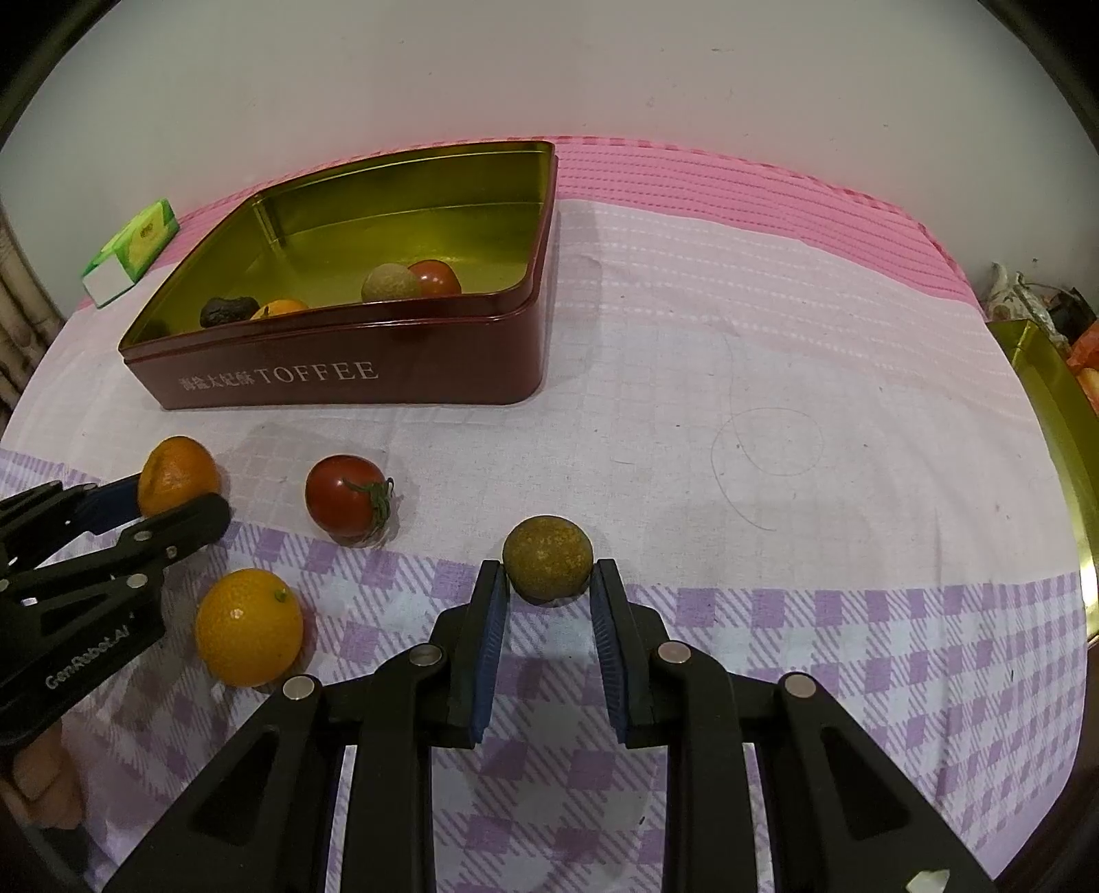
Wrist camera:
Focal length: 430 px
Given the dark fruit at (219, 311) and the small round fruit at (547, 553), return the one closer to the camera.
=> small round fruit
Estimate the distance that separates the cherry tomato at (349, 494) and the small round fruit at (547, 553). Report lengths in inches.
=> 2.5
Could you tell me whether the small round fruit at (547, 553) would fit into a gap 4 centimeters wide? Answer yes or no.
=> Yes
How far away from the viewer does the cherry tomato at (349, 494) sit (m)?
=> 0.120
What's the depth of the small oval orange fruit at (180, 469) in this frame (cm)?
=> 11.5
